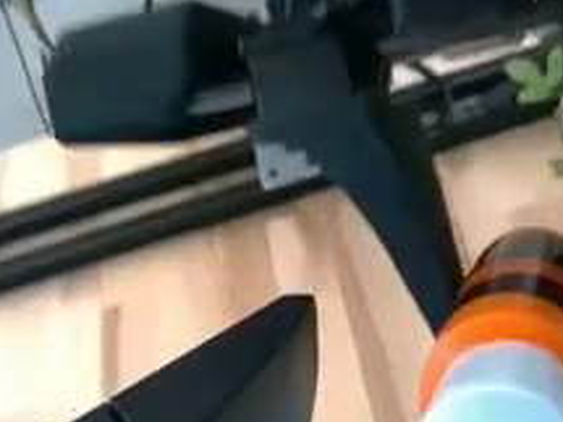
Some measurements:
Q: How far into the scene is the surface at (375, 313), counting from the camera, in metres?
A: Maybe 0.596 metres.
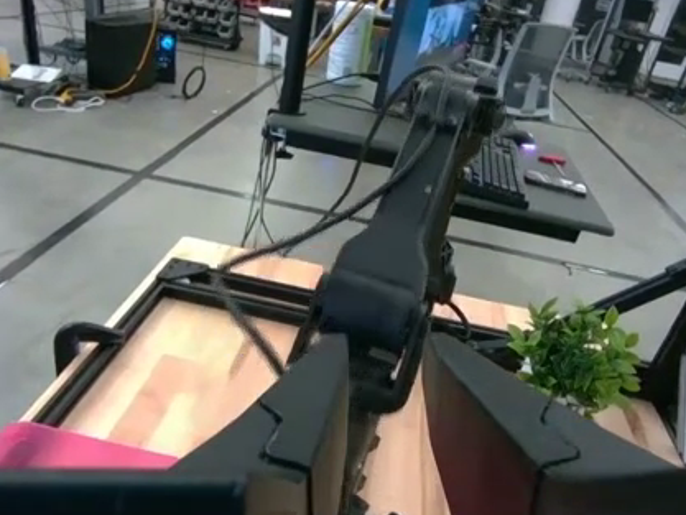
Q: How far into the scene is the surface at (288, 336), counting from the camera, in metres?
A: Maybe 0.758 metres.
